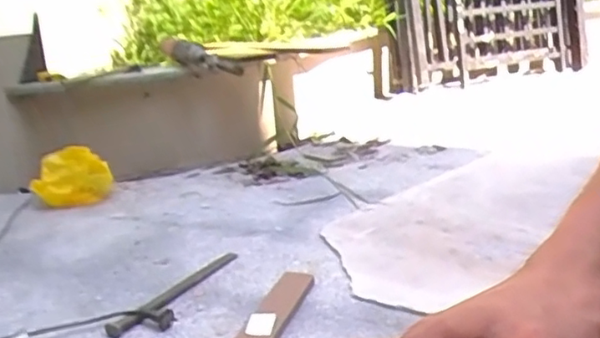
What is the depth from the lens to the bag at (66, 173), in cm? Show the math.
Opposite edges: (30, 181), (114, 181)
Real span across the line of sight ≈ 23.3 cm
Span in the image = 114 − 30 = 84 px
Focal length ≈ 610 px
Depth = focal length × real span / span in the image = 610 × 23.3 / 84 = 169.2 cm
